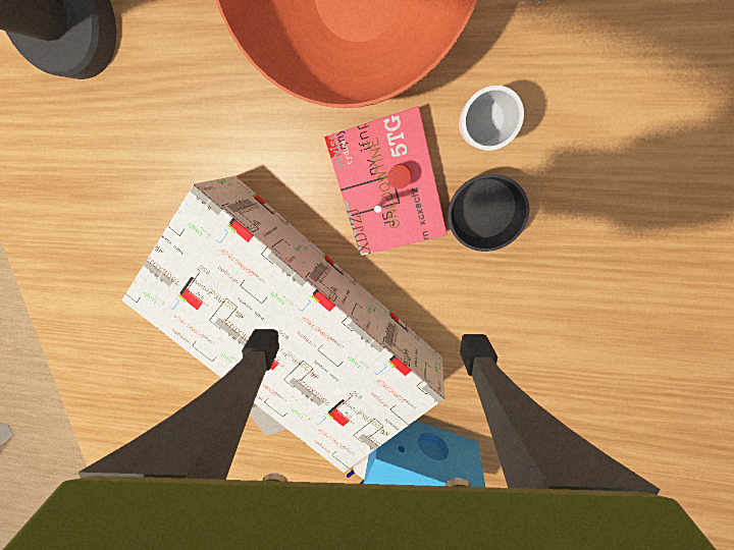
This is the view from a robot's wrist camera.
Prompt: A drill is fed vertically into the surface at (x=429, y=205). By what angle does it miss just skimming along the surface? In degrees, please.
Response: Approximately 90°.

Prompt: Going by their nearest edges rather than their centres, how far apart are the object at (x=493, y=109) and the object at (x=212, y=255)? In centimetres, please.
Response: Approximately 15.1 cm.

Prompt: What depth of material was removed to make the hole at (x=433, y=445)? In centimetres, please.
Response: Approximately 1.1 cm.

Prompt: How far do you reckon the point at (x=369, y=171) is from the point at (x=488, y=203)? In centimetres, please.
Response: Approximately 10.1 cm.

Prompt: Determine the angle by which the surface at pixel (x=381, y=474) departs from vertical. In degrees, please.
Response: Approximately 90°.

